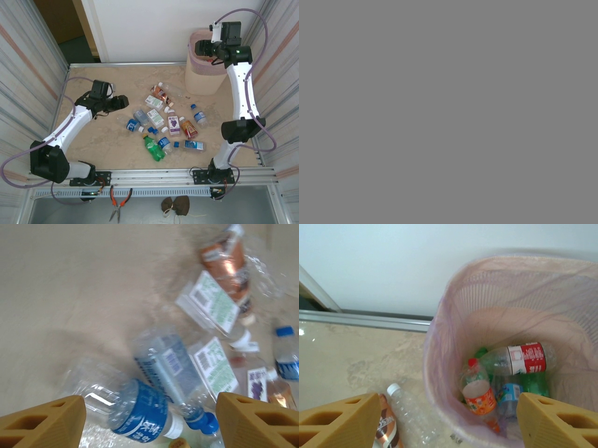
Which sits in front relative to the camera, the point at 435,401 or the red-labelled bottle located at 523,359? The point at 435,401.
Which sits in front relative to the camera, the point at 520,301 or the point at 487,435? The point at 487,435.
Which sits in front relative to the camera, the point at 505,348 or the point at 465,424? The point at 465,424.
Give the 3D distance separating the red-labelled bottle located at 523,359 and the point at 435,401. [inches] 10.2 inches.
